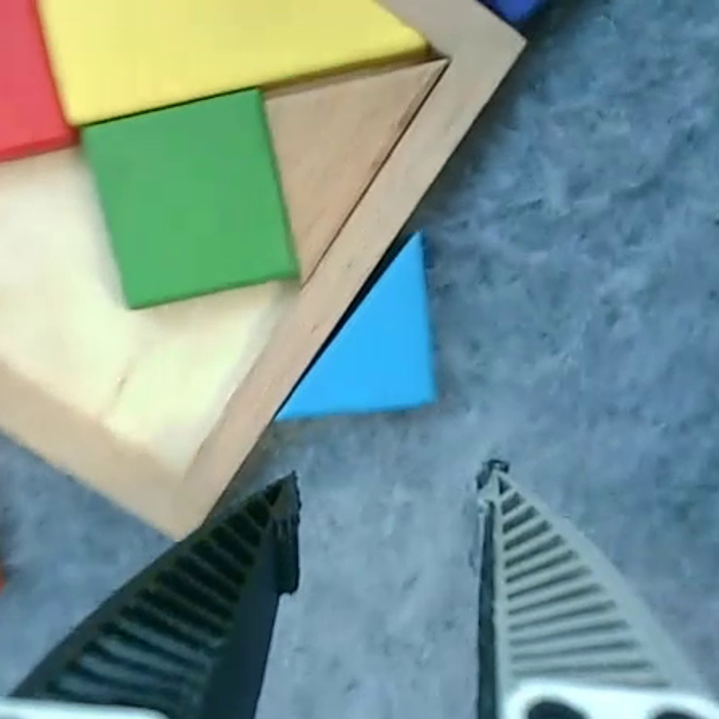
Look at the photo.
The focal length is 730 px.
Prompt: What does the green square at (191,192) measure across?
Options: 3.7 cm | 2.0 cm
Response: 3.7 cm

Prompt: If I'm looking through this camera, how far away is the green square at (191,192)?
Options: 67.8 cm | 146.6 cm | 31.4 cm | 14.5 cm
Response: 14.5 cm

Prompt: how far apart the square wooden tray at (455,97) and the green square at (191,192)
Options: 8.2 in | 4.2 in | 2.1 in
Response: 2.1 in

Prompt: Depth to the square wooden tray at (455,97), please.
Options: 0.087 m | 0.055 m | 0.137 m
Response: 0.137 m

